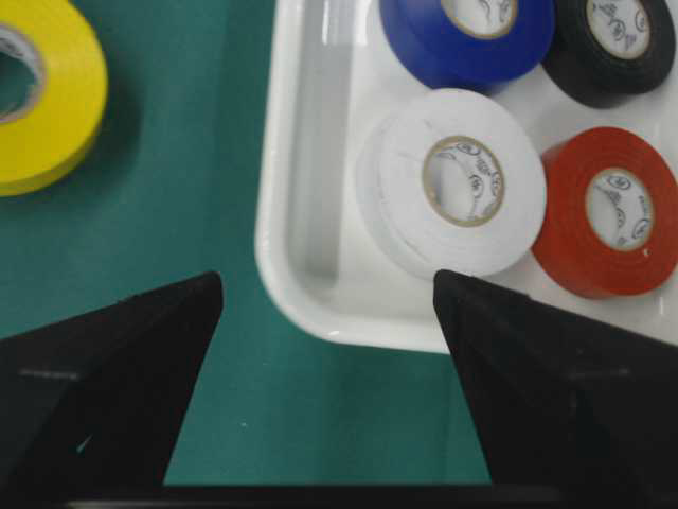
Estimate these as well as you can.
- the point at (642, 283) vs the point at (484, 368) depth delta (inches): 6.3
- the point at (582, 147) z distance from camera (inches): 11.5
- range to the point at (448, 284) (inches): 5.8
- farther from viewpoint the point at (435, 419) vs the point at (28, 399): point at (435, 419)
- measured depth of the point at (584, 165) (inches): 11.4
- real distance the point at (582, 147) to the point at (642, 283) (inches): 2.5
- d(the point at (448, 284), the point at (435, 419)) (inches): 5.4
